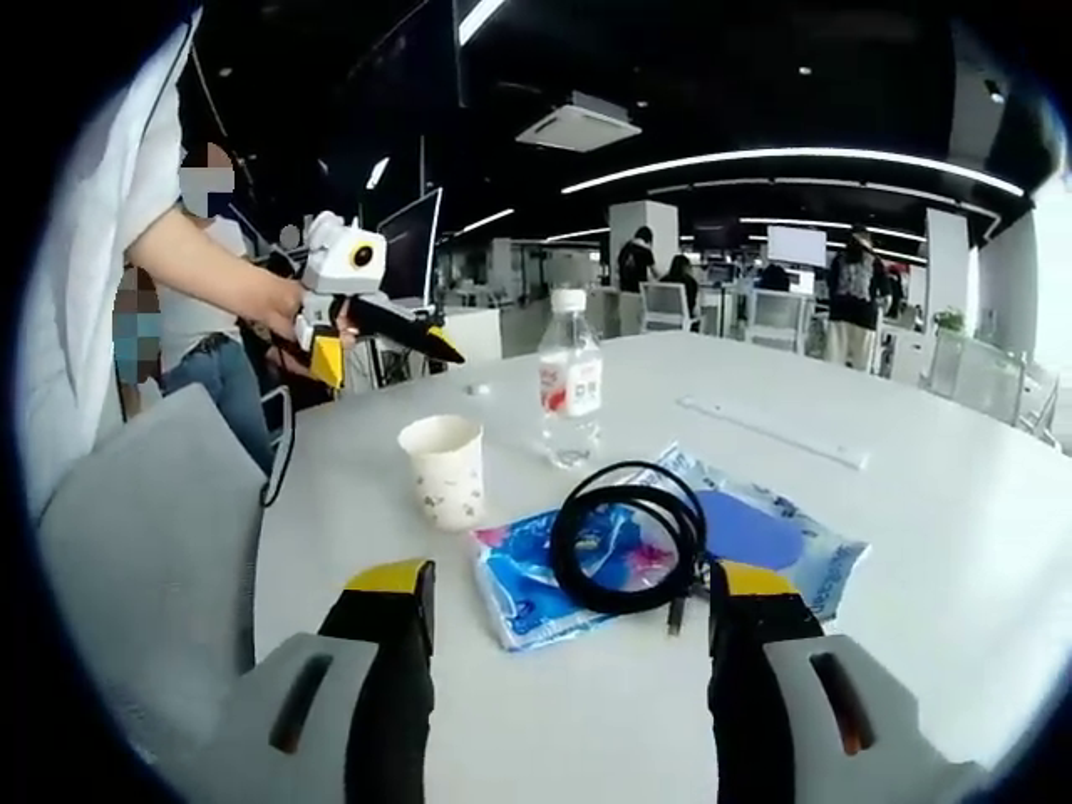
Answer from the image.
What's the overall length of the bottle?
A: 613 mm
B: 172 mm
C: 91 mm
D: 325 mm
B: 172 mm
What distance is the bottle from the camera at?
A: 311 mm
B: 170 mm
A: 311 mm
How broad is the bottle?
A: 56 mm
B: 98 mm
A: 56 mm
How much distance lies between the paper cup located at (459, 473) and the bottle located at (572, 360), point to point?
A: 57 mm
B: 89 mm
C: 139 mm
C: 139 mm
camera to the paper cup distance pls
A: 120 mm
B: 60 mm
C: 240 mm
C: 240 mm
